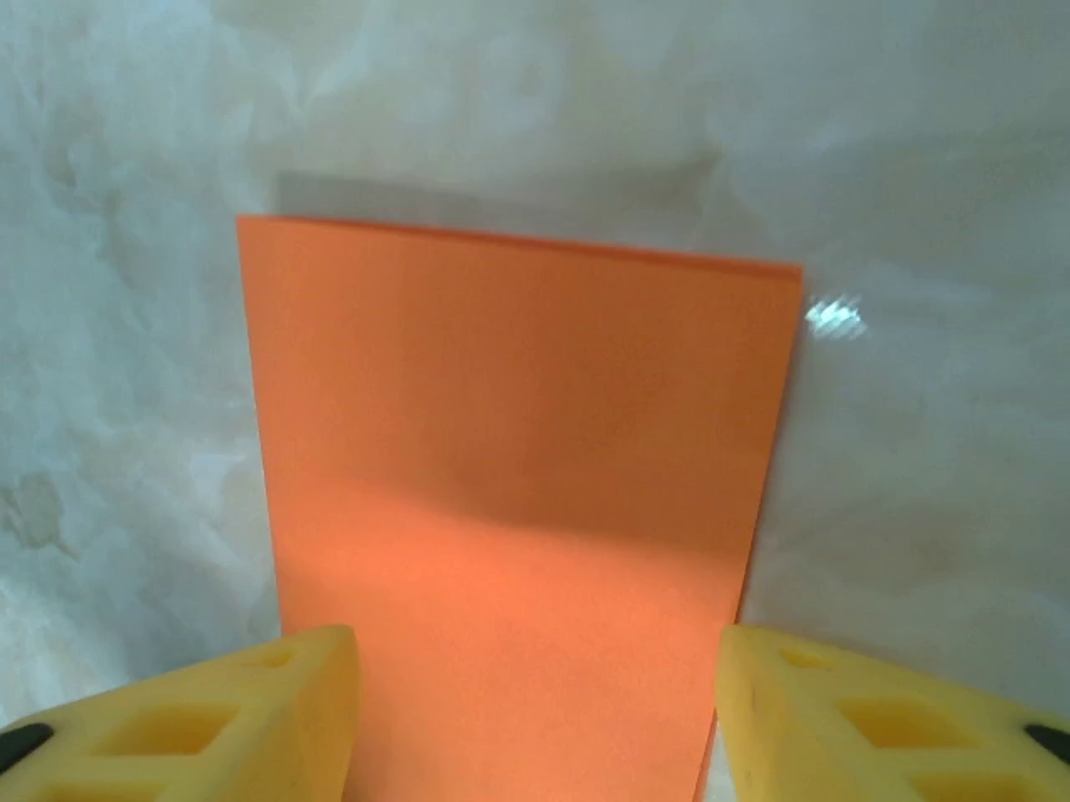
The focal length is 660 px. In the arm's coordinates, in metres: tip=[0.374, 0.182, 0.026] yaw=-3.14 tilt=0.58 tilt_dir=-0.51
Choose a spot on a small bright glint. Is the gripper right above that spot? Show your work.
Small bright glint: at (831, 313)
Spot straight below the gripper: (590, 606)
Error right in the image ≈ 0.033 m
Error up in the image ≈ 0.048 m
Image right, in the arm's axes = (cos(yaw), sin(yaw)) = (cos(-3.14), sin(-3.14)) = (-1.000, -0.002)
Image up, in the arm's axes = (-sin(yaw), cos(yaw)) = (0.002, -1.000)
Move = error right × image right + error up × image up = 0.033 × (-1.000, -0.002) + 0.048 × (0.002, -1.000) = (-0.033, -0.048) m
Target = tip + move = (0.374, 0.182) + (-0.033, -0.048) = (0.341, 0.134) m
Length of the move = √((-0.033)² + (-0.048)²) = 0.058 m
Lined up (within 0.02 m)? 0.058 ≥ 0.02, so no
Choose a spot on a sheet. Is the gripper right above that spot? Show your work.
Sheet: at (519, 451)
Spot straight below the gripper: (590, 606)
Error right in the image ≈ -0.012 m
Error up in the image ≈ 0.025 m
Image right, in the arm's axes = (cos(yaw), sin(yaw)) = (cos(-3.14), sin(-3.14)) = (-1.000, -0.002)
Image up, in the arm's axes = (-sin(yaw), cos(yaw)) = (0.002, -1.000)
Move = error right × image right + error up × image up = -0.012 × (-1.000, -0.002) + 0.025 × (0.002, -1.000) = (0.012, -0.025) m
Target = tip + move = (0.374, 0.182) + (0.012, -0.025) = (0.386, 0.157) m
Length of the move = √(0.012² + (-0.025)²) = 0.028 m
Lined up (within 0.02 m)? 0.028 ≥ 0.02, so no
